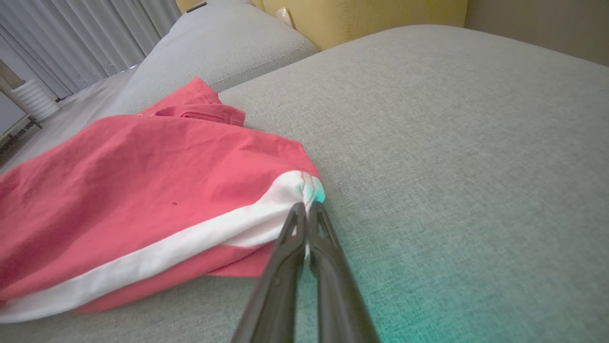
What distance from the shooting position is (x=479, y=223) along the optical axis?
11.9cm

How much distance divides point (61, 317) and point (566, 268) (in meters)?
0.273

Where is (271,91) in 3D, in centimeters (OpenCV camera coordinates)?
(-3.9, -11.7, 27.8)

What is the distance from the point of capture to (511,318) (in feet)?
0.309

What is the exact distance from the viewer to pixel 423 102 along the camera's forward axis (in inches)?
7.48

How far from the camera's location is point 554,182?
0.400ft

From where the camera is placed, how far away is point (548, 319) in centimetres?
9.1

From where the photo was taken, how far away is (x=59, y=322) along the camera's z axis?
0.134 metres

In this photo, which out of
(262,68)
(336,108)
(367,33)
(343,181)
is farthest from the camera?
(262,68)

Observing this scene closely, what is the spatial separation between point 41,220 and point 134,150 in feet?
0.220

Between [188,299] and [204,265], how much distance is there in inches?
1.15

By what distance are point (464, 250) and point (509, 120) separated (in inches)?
4.30

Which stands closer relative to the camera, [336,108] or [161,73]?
[336,108]

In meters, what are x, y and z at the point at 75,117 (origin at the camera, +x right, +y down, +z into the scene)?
(-2.102, -0.673, 2.066)

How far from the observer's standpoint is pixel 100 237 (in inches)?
5.21

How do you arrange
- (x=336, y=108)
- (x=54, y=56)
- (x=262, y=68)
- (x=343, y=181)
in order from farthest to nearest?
(x=54, y=56), (x=262, y=68), (x=336, y=108), (x=343, y=181)

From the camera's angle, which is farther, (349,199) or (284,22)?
(284,22)

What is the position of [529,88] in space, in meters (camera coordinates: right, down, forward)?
(0.175, -0.079, 0.175)

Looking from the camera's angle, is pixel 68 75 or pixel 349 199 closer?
pixel 349 199

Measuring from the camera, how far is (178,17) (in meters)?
2.847

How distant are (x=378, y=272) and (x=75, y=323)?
17.7 centimetres

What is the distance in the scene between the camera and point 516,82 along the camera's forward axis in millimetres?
184

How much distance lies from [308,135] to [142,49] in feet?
12.717
